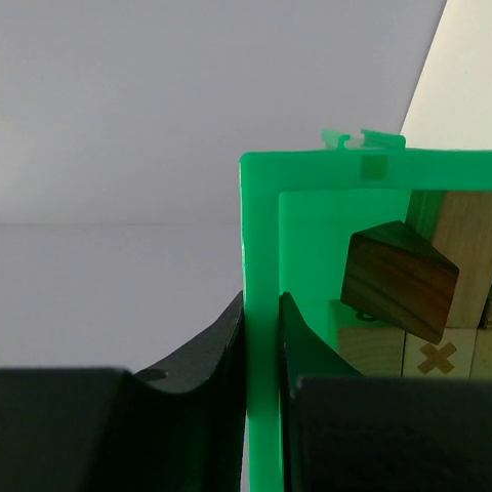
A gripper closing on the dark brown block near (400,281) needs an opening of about 44 mm.
